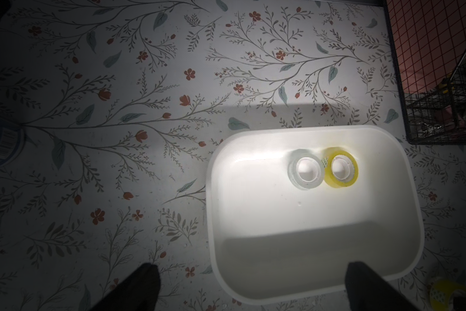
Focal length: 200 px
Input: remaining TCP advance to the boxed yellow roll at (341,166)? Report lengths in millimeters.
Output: Something like 193 millimeters.
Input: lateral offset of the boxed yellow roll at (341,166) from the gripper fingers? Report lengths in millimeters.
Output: It's 133 millimeters to the right.
